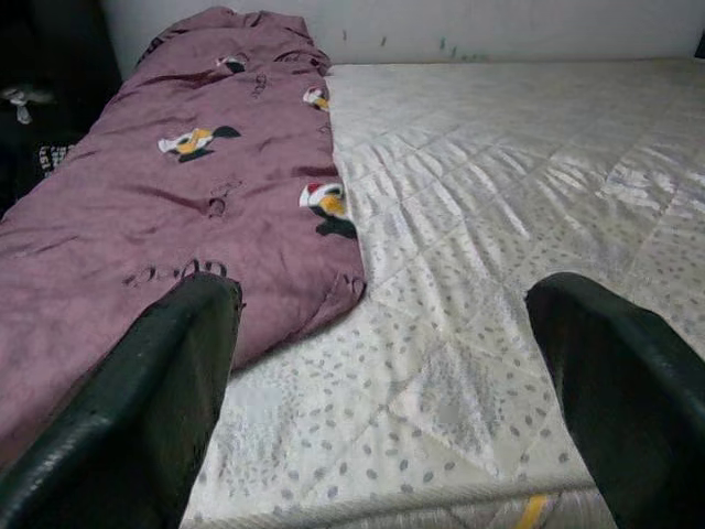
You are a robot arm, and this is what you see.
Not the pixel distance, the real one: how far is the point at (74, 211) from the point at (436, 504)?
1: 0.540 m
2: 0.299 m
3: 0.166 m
1

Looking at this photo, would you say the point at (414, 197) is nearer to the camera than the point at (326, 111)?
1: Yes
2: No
1

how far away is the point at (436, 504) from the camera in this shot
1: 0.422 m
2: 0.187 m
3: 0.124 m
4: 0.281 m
4

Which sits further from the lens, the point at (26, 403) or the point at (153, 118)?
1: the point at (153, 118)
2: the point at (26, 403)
1

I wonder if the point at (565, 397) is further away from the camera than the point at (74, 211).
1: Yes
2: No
2

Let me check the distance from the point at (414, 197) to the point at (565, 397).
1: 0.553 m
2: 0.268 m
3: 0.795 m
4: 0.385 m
1

